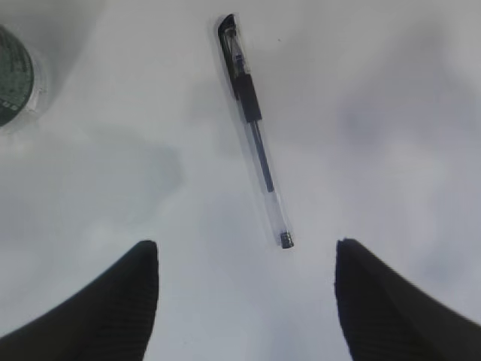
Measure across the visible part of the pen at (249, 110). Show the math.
Real size ≈ 15.0 cm
Opposite edges: (224, 18), (288, 248)
Size in pixels = √((288 − 224)² + (248 − 18)²) = 239 px
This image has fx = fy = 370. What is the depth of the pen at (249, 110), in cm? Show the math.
Depth = focal length × real size ÷ size in pixels = 370 × 15.0 ÷ 239 = 23.2 cm
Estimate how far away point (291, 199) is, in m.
0.241
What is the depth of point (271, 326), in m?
0.236
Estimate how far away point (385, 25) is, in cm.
25.5
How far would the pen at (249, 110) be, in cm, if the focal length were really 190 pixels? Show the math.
Depth = focal length × real size ÷ size in pixels = 190 × 15.0 ÷ 239 = 11.9 cm
